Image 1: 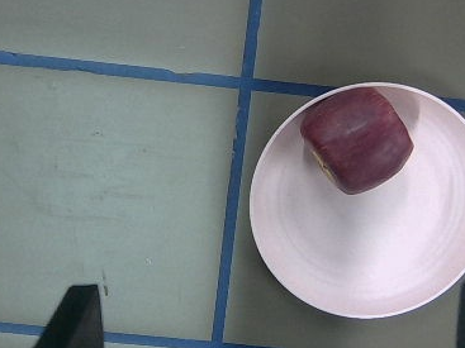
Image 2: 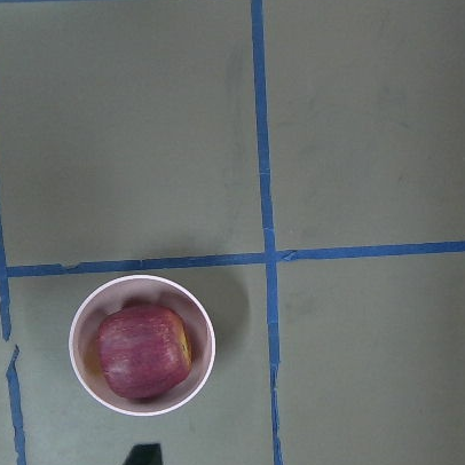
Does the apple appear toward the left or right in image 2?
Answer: left
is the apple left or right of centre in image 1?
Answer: right
